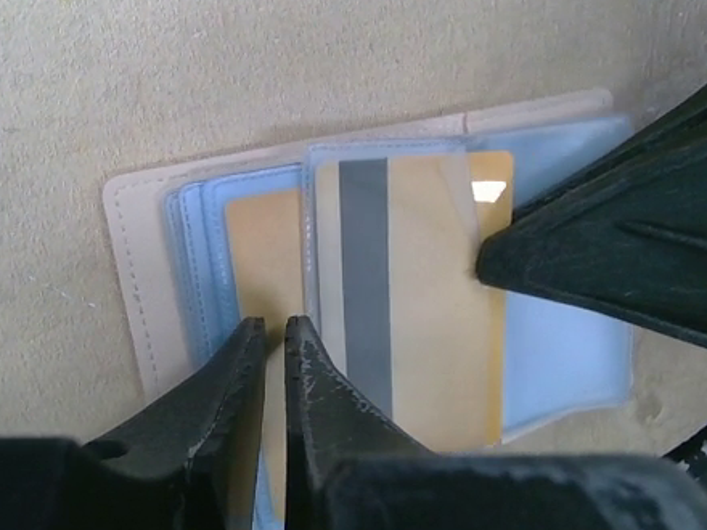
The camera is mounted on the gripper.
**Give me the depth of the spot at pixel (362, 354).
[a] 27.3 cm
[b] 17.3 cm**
b

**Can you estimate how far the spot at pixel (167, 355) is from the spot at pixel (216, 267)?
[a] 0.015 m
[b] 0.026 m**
b

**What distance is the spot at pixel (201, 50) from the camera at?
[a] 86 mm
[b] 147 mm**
b

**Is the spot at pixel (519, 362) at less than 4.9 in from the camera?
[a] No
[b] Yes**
a

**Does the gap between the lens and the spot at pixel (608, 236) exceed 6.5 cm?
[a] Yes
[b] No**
a

